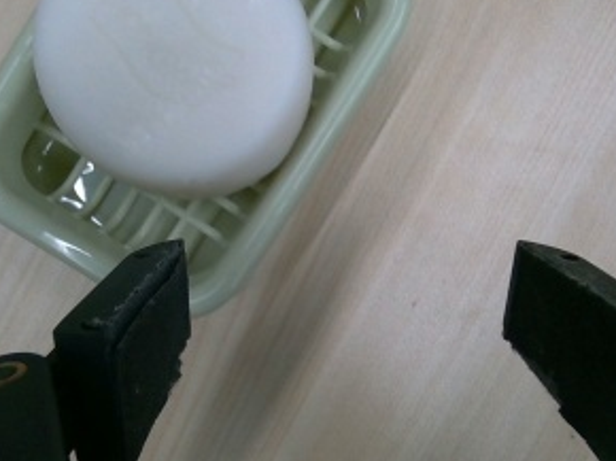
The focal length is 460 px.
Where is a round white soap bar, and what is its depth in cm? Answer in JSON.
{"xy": [175, 64], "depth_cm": 10.1}
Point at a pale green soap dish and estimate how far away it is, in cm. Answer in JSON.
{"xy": [77, 198], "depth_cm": 14.2}
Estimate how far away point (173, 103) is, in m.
0.102
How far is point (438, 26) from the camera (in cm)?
15.7
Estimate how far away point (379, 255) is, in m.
0.160
